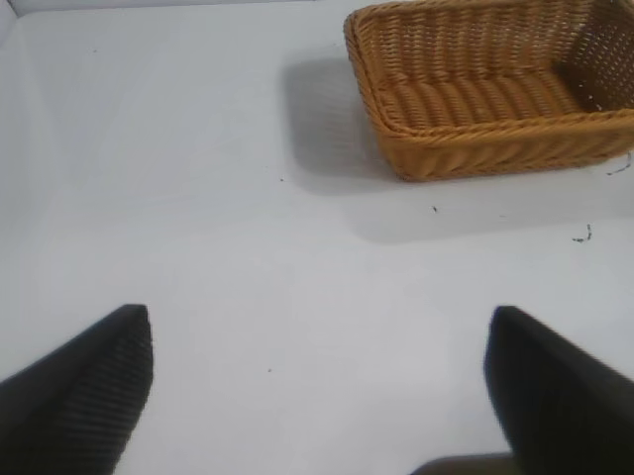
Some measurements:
Q1. quick q: the spot at (363, 20) farther from cam than the spot at (363, 318)? Write 1 for yes and 0 for no.
A1. 1

Q2. I'm trying to figure out if the spot at (454, 208) or the spot at (618, 327) is closer to the camera. Which?
A2. The spot at (618, 327).

Q3. How far is the spot at (49, 229) from me, looking through this camera? Round it.
A3. 41 centimetres.

